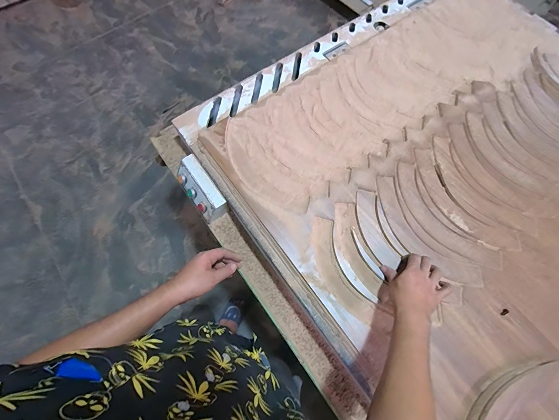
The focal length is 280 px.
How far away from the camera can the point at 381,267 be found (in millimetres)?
659

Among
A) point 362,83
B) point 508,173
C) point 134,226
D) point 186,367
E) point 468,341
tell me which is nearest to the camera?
point 186,367

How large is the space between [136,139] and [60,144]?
0.509 meters

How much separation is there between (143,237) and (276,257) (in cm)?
121.5

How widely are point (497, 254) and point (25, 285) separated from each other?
2.126 meters

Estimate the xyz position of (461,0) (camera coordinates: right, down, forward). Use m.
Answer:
(0.661, -0.759, 1.001)

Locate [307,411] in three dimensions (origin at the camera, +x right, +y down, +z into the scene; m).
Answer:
(0.135, 0.968, 1.327)

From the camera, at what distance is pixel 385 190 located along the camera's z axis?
2.416 ft

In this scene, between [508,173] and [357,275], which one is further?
[508,173]

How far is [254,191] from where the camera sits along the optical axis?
2.435 ft

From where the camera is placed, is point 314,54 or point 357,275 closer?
point 357,275

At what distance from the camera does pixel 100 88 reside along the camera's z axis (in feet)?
6.751

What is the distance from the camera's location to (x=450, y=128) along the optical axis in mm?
798

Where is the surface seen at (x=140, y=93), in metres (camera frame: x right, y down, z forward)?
(-1.006, -0.844, 2.003)

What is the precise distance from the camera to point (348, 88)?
85.7 cm

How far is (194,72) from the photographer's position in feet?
6.826

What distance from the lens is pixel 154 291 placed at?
514 mm

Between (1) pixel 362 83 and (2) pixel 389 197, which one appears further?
(1) pixel 362 83

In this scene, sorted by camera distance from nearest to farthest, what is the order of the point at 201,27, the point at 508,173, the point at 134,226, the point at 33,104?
the point at 508,173 < the point at 134,226 < the point at 33,104 < the point at 201,27

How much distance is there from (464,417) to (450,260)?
1.059 feet

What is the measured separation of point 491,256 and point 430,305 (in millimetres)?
265

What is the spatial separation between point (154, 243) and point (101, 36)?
181.7cm

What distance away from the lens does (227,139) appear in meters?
0.799
